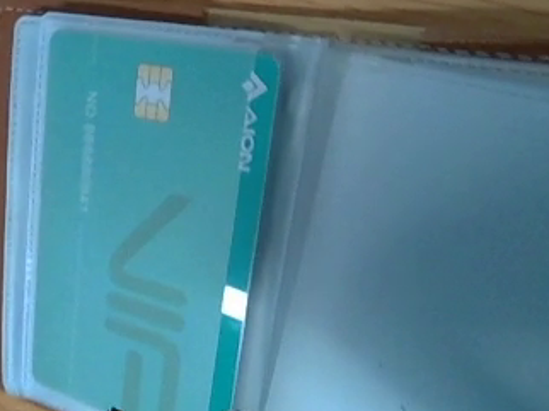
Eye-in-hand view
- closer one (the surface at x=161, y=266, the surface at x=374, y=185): the surface at x=374, y=185
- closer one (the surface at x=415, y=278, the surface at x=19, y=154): the surface at x=415, y=278
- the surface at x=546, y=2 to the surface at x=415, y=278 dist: 1.9 inches
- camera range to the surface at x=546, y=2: 4.5 inches
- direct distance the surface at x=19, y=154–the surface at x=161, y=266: 1.7 inches
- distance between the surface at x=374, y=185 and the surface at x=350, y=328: 1.0 inches
